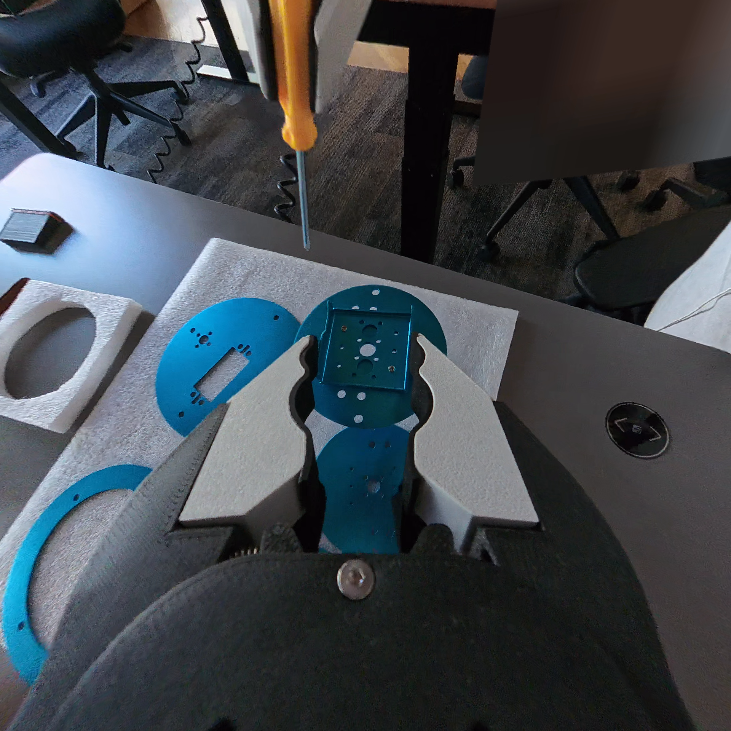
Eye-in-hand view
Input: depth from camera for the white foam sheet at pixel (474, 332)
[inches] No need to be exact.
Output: Maybe 9 in.
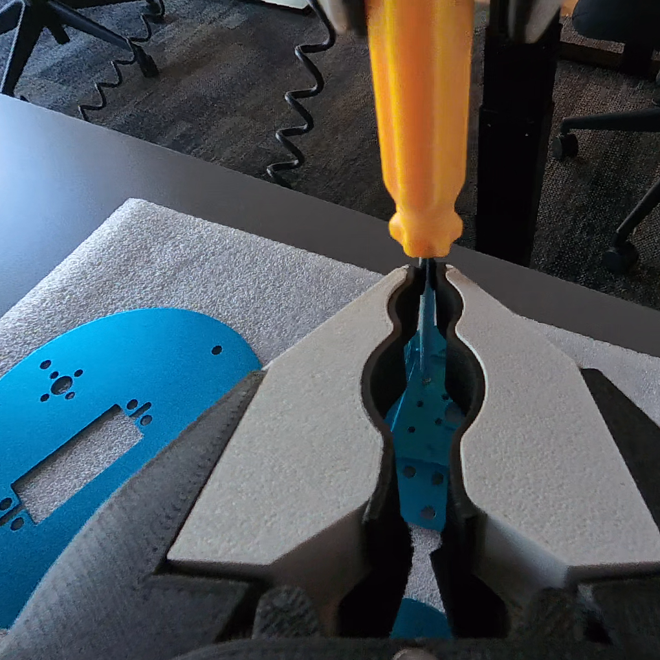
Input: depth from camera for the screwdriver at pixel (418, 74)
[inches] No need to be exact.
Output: Maybe 3 in.
